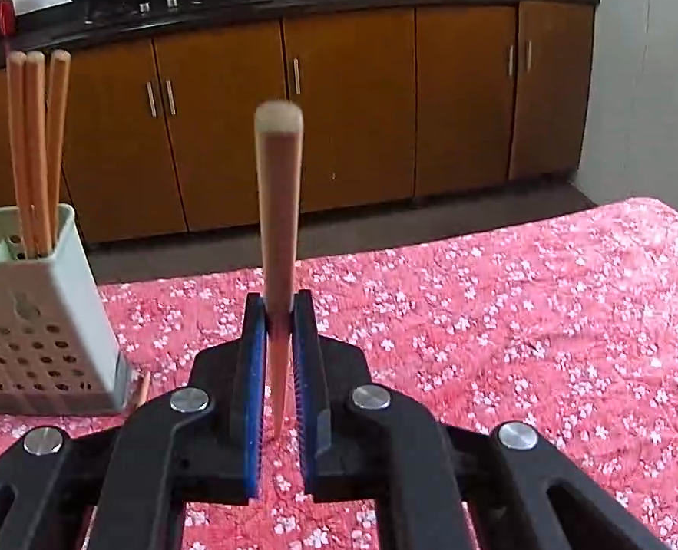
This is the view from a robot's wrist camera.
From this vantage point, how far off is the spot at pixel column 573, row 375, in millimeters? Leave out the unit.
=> 325
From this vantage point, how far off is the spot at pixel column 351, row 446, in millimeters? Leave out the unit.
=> 74
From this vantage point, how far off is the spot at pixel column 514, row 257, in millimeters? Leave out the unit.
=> 447
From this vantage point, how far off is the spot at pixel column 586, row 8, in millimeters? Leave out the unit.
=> 1351
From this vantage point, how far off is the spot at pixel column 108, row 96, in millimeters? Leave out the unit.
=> 1204
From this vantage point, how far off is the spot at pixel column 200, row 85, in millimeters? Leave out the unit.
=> 1258
